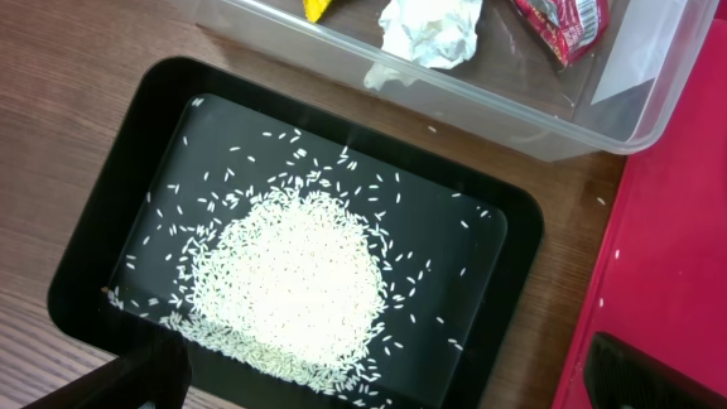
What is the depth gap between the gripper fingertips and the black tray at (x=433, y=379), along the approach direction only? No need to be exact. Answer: approximately 13 cm
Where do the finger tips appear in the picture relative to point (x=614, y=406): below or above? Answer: above
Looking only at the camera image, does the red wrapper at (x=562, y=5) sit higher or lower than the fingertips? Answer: higher
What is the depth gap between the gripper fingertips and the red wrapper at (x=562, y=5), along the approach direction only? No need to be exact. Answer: approximately 21 cm
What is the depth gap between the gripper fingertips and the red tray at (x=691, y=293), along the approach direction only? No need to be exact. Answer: approximately 16 cm
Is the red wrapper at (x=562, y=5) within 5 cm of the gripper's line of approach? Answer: no
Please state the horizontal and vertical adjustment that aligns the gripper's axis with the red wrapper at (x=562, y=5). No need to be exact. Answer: 11 cm right and 7 cm up
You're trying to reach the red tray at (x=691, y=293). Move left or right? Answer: right
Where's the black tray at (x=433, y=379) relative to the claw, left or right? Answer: right
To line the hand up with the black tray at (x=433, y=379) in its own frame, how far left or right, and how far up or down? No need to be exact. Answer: 3 cm right and 16 cm down
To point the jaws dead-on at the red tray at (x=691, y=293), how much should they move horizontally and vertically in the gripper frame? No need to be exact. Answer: 22 cm right and 11 cm down
